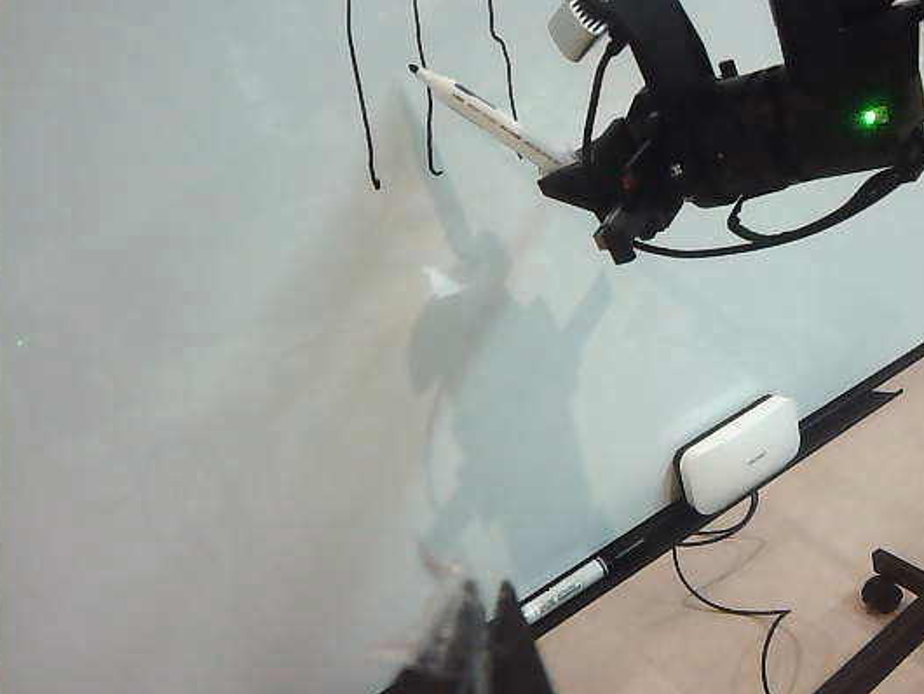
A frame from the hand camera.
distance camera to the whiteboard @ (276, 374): 47.8 centimeters
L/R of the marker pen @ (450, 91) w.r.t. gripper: left
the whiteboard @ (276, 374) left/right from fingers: left: 16.5 centimeters
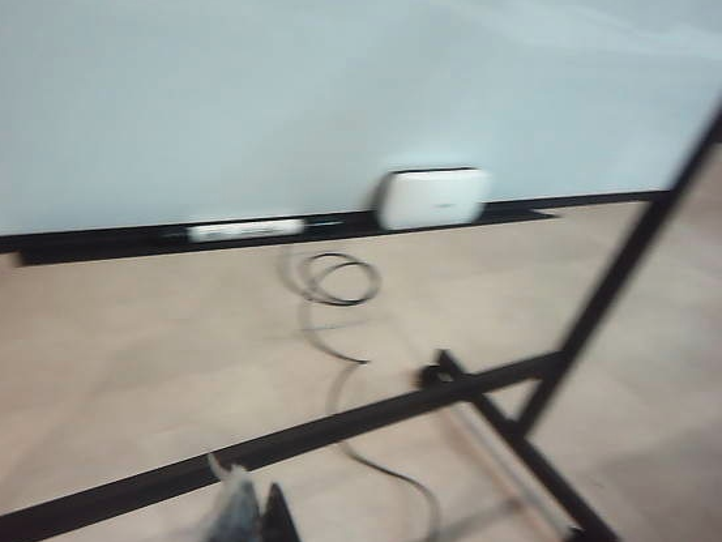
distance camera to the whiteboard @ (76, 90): 41.9 centimeters
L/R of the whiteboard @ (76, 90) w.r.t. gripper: left
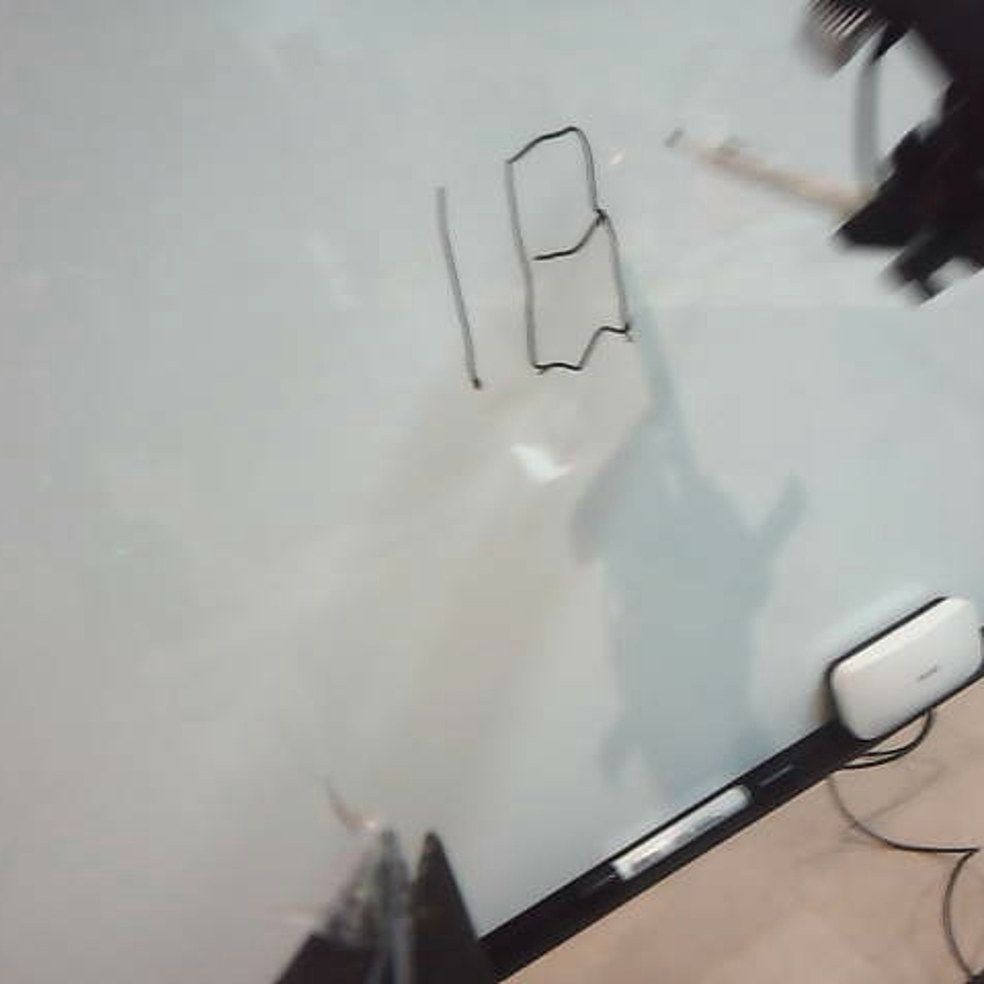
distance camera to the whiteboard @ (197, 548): 49.0 centimeters
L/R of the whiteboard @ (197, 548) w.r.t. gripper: left
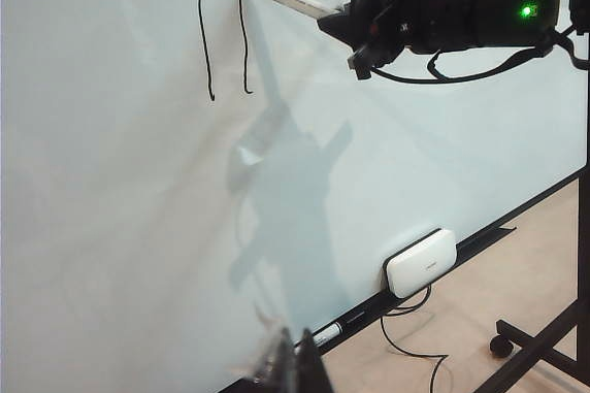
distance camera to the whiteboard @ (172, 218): 48.9 centimeters
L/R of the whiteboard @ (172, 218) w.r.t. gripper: left
